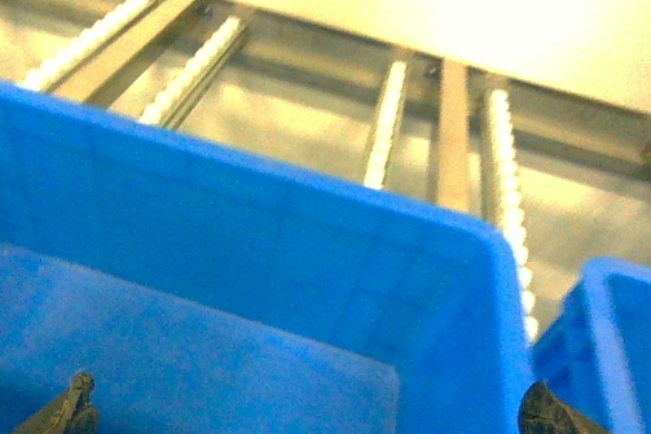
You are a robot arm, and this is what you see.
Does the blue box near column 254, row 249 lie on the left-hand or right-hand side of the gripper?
left

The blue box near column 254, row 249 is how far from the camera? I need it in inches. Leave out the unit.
14.7

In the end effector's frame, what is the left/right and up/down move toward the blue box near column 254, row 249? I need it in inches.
0.7 to the left, 3.6 down

